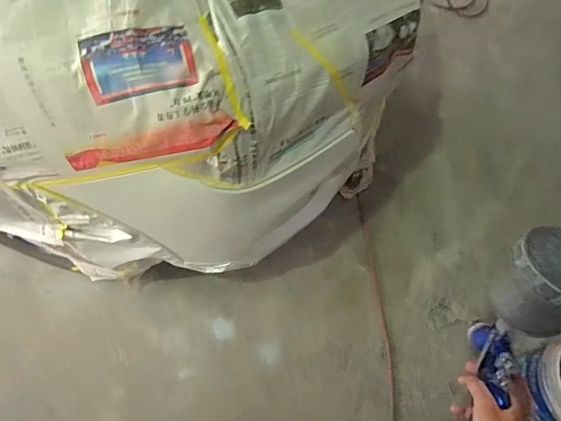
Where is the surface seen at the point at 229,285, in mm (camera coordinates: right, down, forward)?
(-187, 276, 1477)

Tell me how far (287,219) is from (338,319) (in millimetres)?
503

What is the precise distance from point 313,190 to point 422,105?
0.826 m

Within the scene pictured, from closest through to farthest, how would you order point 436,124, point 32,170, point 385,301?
point 32,170, point 385,301, point 436,124

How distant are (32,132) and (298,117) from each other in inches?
19.46

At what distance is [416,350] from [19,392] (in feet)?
4.387

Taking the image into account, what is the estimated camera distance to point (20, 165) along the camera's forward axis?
764 millimetres

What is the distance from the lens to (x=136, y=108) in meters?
0.673

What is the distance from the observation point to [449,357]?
141.6cm

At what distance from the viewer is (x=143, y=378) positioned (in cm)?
134.3

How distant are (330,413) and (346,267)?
20.15 inches

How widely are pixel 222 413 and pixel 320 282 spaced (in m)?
0.562

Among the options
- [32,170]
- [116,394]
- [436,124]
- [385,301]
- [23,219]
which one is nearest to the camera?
[32,170]

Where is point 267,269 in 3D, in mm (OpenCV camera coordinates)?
(-50, 223, 1524)

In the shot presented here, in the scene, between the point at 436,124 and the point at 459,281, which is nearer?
the point at 459,281

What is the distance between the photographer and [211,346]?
138.4cm

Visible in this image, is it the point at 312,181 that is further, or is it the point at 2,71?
the point at 312,181

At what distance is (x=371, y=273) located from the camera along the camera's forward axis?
1.555 meters

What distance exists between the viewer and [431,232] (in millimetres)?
1633

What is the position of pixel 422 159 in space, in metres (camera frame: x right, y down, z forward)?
(0.609, -0.220, 1.722)

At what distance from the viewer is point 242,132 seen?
0.742 m

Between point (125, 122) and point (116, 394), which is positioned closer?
point (125, 122)

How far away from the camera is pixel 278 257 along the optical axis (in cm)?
154.5
